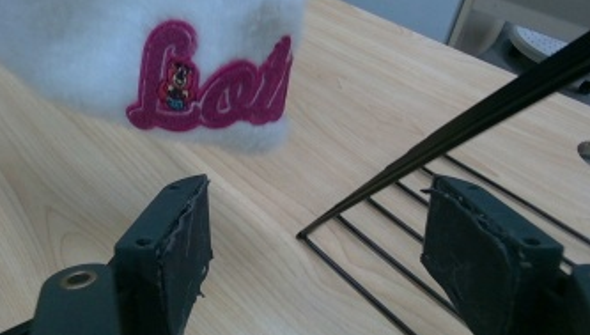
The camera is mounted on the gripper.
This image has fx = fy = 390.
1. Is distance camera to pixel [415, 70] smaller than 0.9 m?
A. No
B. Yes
B.
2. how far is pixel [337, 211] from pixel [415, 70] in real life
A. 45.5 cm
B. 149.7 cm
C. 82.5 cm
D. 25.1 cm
D.
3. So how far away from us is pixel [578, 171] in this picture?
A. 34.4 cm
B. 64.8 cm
A.
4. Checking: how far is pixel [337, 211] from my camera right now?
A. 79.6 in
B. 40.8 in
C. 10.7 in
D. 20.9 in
C.
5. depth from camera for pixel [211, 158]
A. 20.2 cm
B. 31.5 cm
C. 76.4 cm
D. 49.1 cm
B.
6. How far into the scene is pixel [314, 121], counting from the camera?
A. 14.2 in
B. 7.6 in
A.
